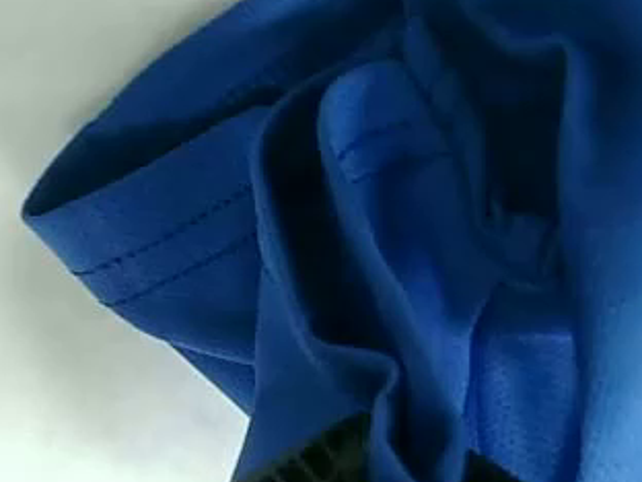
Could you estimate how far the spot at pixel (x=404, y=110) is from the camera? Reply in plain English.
The distance from the camera to the spot at pixel (x=404, y=110) is 14.6 centimeters.
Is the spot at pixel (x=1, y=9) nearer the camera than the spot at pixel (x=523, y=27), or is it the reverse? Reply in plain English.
Of the spot at pixel (x=523, y=27) and the spot at pixel (x=1, y=9), the one nearer the lens is the spot at pixel (x=523, y=27).
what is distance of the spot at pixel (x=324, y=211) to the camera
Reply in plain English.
Looking through the camera, the spot at pixel (x=324, y=211) is about 14.4 centimeters away.
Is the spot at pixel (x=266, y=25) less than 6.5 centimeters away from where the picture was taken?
Nope
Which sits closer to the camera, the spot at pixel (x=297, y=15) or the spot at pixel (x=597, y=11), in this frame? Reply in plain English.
Of the spot at pixel (x=297, y=15) and the spot at pixel (x=597, y=11), the camera is closer to the spot at pixel (x=597, y=11).
